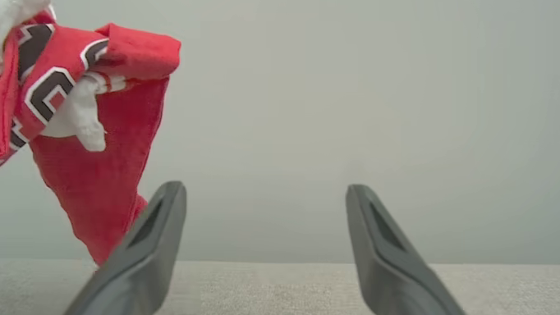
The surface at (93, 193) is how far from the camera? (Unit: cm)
About 25.7 cm.

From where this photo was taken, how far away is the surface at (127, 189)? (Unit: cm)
About 26.4 cm.

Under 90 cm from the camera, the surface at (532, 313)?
Yes.

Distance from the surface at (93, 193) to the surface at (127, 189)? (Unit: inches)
About 0.9 in.

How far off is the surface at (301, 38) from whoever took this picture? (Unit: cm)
About 54.6 cm.

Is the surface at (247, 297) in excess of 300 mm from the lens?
Yes.

